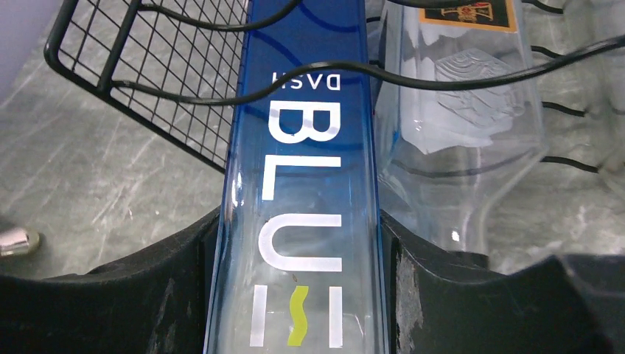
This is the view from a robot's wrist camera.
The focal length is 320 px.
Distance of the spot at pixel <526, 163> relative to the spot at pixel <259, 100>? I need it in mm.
118 mm

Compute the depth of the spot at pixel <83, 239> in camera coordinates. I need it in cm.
26.6 cm

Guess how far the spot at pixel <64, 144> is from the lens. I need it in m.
0.311 m

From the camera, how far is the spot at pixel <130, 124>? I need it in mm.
297 mm

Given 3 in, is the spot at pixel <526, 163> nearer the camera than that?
No

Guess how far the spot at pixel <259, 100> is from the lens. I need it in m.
0.135 m

